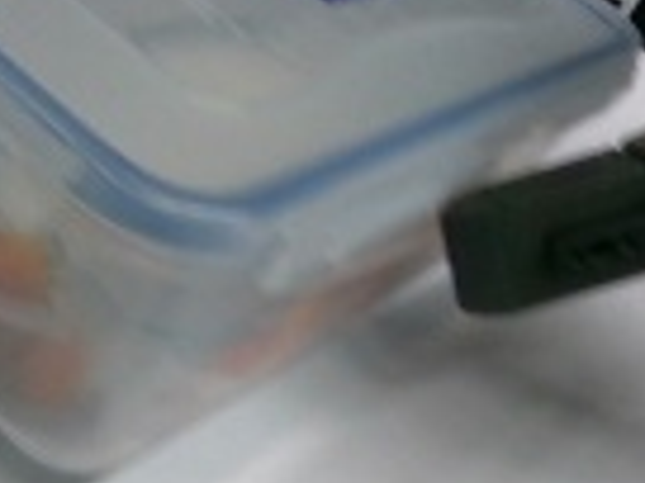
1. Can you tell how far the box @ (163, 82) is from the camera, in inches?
6.6 in.
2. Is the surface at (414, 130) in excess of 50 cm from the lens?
No.
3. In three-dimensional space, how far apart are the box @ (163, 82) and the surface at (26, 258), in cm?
3.6 cm.
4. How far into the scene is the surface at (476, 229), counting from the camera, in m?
0.213 m.
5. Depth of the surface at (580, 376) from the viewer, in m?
0.301 m.
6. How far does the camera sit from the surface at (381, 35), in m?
0.215 m.
